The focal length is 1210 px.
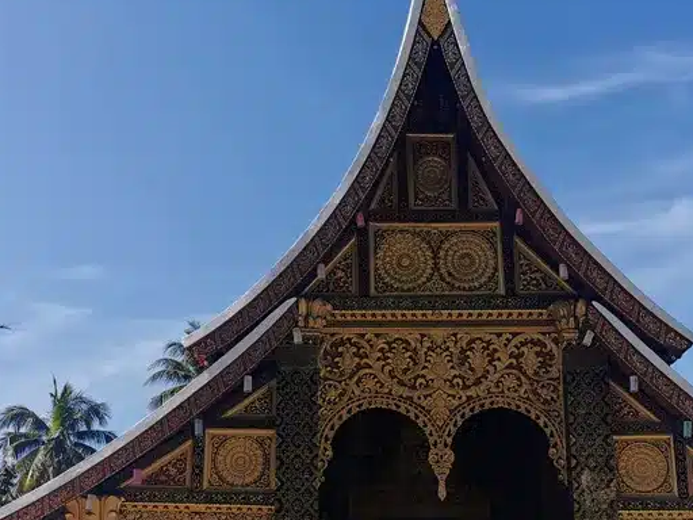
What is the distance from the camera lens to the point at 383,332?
11.9 metres

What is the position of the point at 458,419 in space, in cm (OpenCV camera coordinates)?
(108, 155, 1163)

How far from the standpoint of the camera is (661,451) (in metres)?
11.3

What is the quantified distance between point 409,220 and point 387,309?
0.94 metres

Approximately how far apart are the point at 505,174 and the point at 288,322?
2.52 metres

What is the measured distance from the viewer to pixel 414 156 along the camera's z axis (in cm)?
1228

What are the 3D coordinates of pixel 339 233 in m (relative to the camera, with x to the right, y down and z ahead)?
(-0.06, -0.25, 11.50)

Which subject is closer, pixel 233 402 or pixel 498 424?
pixel 233 402

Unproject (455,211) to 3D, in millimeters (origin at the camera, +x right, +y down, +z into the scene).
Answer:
(1094, -482, 12064)

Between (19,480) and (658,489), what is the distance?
29709 millimetres

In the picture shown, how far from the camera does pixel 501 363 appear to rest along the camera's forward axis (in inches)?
464

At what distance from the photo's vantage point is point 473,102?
11690mm

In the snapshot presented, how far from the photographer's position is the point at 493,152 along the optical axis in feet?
38.2

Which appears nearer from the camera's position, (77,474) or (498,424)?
(77,474)

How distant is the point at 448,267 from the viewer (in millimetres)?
11932

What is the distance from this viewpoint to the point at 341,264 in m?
12.0

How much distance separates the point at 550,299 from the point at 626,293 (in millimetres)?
783

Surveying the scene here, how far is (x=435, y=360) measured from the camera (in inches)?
466

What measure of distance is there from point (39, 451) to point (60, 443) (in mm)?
836

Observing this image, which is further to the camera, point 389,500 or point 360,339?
point 389,500

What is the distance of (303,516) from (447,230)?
123 inches
